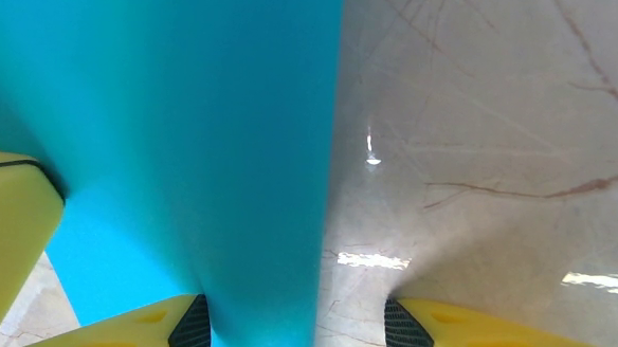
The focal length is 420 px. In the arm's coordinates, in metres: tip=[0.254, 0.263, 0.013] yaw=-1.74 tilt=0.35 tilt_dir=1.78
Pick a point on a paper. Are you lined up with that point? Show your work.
Paper: at (173, 93)
Where the gripper would land: (304, 302)
Gap right in the picture ≈ -0.025 m
Gap up in the picture ≈ 0.050 m
Picture right, in the arm's axes = (cos(yaw), sin(yaw)) = (cos(-1.74), sin(-1.74)) = (-0.168, -0.986)
Picture up, in the arm's axes = (-sin(yaw), cos(yaw)) = (0.986, -0.168)
Move = gap right × picture right + gap up × picture up = -0.025 × (-0.168, -0.986) + 0.050 × (0.986, -0.168) = (0.054, 0.016) m
Target = tip + move = (0.254, 0.263) + (0.054, 0.016) = (0.308, 0.279) m
Distance to move = √(0.054² + 0.016²) = 0.056 m
Lined up (within 0.02 m)? 0.056 ≥ 0.02, so no
